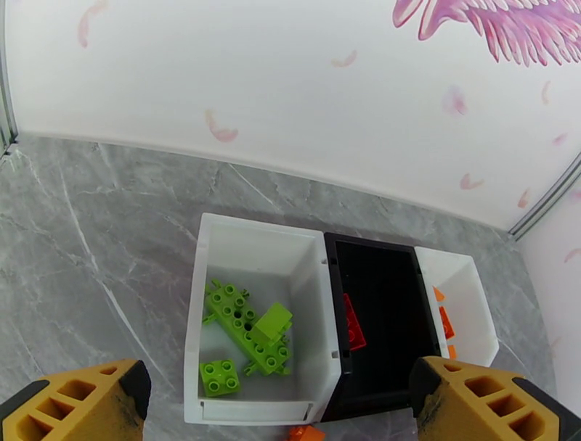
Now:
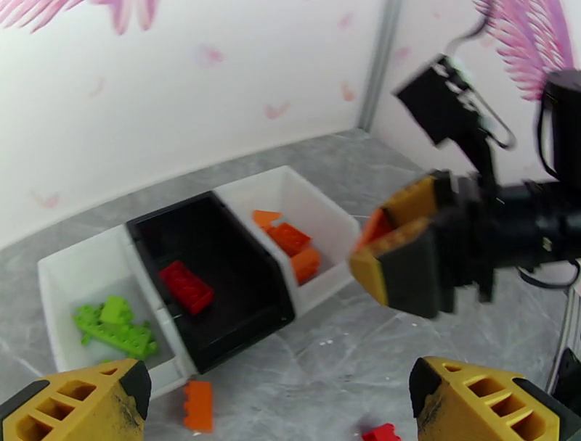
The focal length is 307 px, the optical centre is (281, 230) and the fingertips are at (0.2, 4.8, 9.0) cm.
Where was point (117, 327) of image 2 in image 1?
[265, 339]
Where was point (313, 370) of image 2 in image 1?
out of view
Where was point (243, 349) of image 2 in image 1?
[363, 415]
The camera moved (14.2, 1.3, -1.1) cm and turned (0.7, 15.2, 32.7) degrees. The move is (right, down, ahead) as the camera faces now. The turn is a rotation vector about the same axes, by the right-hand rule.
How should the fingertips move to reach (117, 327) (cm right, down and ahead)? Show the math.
Same point in image 1: (265, 339)
Lens distortion: too large to triangulate
Depth by eye: about 25.9 cm
Right of the camera: about -16.4 cm
Down from the camera: about 9.7 cm
Offset = (right, down, depth) - fingertips = (-16.4, 9.7, 25.9) - (0.2, 4.8, 9.0) = (-16.6, 4.9, 16.9) cm
If I closed now, would that point be between the fingertips? no
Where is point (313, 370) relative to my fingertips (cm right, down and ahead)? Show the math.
Same point in image 1: out of view, so can't triangulate
Depth by eye: about 30.4 cm
Right of the camera: about 3.4 cm
Down from the camera: about 15.2 cm
Offset = (right, down, depth) - fingertips = (3.4, 15.2, 30.4) - (0.2, 4.8, 9.0) = (3.2, 10.4, 21.4) cm
If I closed now, would that point be between the fingertips? no
